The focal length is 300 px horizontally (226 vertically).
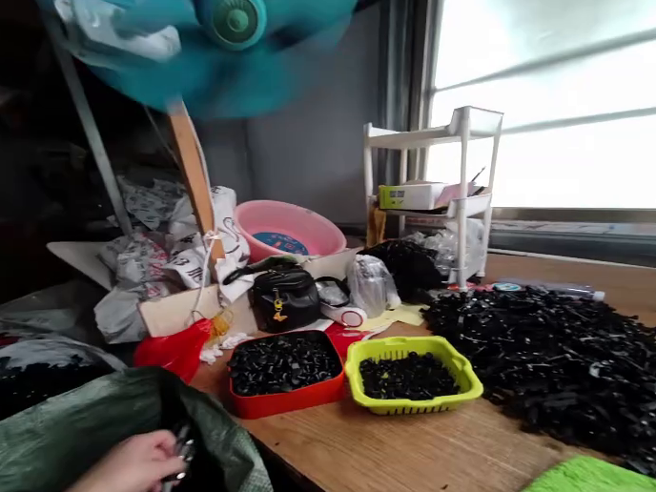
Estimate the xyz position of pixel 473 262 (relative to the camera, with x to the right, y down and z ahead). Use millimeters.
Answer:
(407, 63, 812)

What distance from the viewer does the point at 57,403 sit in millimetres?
404

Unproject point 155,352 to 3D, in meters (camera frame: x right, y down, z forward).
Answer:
(-0.304, 0.250, 0.519)

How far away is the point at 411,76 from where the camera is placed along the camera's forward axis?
95.6cm

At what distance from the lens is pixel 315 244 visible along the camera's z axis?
101.9cm

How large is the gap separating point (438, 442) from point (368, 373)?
0.532ft

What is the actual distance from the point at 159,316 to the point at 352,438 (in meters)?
0.421

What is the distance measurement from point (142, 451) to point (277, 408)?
15.7 centimetres

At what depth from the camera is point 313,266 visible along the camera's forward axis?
2.473ft

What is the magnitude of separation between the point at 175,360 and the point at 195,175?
0.436 m

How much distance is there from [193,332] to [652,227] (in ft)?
3.372

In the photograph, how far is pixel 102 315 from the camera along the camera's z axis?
2.142 feet

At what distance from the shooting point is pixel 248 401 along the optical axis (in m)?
0.374

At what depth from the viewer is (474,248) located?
796 mm

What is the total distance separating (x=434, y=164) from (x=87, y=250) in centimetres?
106.9

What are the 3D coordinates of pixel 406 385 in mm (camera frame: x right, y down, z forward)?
(123, 288, 426)

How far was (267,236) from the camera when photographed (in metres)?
1.065

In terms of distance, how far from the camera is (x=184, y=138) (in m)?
0.558
